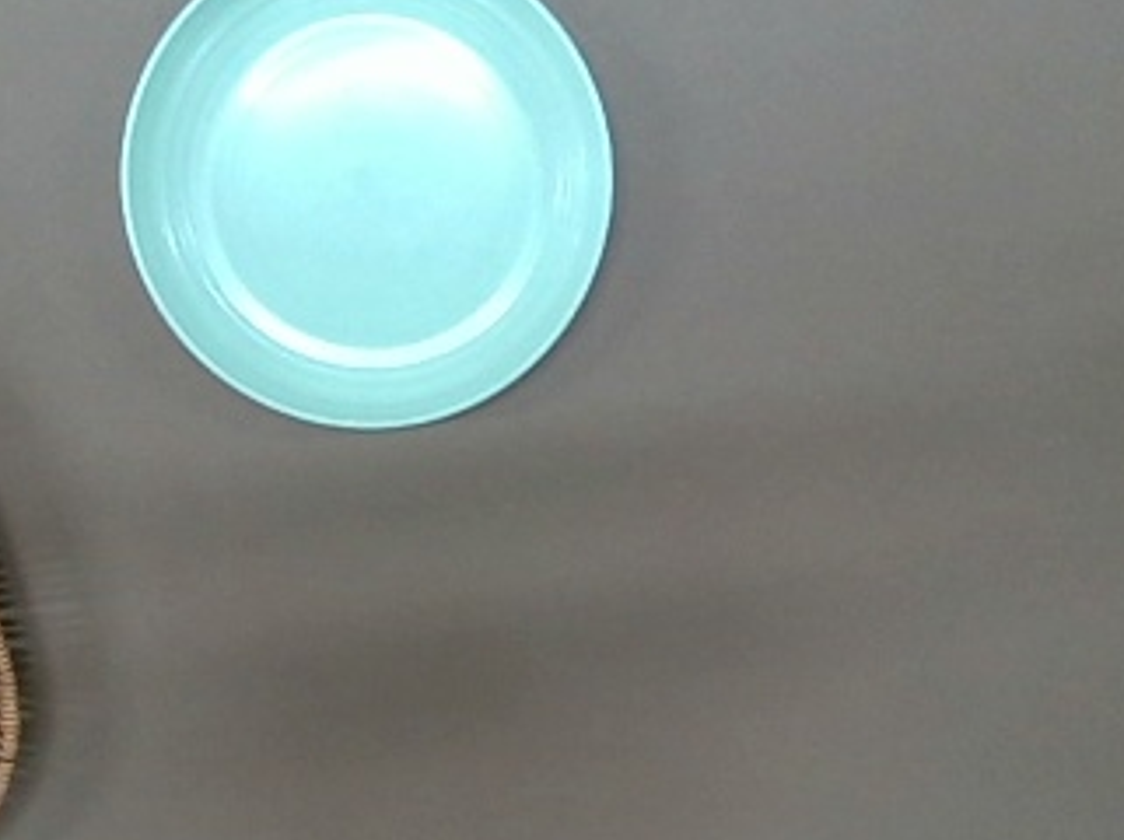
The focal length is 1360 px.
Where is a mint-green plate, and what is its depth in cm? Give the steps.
Position in the image: (369, 169)
Edge pixels: (192, 3), (541, 352)
Size in pixels = √((541 − 192)² + (352 − 3)²) = 494 px
Real size ≈ 19.8 cm
Depth = focal length × real size / size in pixels = 1360 × 19.8 / 494 = 54.5 cm
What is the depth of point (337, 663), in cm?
60.8
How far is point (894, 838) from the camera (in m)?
0.613
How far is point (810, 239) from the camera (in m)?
0.565
